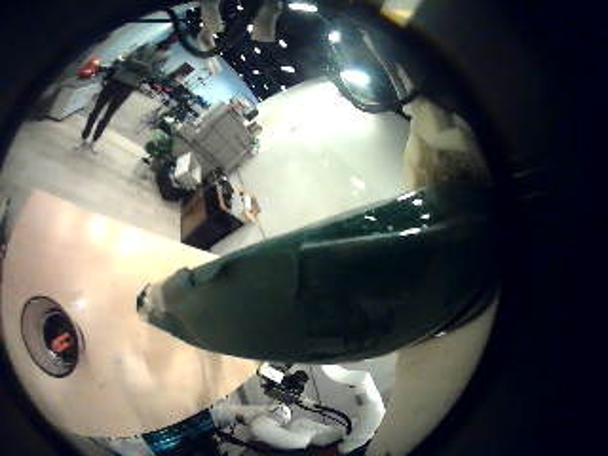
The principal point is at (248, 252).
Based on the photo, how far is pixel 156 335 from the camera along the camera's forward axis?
0.39 meters

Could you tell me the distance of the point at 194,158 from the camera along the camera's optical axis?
172.2 cm

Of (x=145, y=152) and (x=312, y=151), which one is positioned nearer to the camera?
(x=312, y=151)

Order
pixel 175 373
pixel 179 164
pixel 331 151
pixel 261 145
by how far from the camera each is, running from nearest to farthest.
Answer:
pixel 175 373, pixel 331 151, pixel 179 164, pixel 261 145

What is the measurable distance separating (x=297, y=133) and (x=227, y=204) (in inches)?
63.32

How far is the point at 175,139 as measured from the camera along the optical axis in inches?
56.28

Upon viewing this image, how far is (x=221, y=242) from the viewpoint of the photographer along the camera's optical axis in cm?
192.6

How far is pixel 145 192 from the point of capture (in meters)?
1.47

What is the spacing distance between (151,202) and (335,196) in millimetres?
2116

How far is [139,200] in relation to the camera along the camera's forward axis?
1.35 meters

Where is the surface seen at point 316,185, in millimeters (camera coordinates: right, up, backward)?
(760, 754, -1400)

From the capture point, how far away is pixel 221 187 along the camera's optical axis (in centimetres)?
163.2

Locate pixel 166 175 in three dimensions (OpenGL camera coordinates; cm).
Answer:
(-109.3, 103.1, -159.1)

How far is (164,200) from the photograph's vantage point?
1.72m

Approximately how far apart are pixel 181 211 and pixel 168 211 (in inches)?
8.86

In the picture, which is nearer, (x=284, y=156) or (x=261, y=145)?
(x=284, y=156)

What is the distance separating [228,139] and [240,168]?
519 millimetres

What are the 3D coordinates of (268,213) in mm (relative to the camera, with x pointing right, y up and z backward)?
(246, 465, -1645)

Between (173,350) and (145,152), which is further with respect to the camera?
(145,152)

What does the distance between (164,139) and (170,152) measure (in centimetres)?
24.2

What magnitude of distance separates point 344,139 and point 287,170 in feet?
3.00

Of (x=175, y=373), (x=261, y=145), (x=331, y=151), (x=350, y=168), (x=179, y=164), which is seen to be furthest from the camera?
(x=261, y=145)

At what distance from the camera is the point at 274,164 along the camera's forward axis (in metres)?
1.78
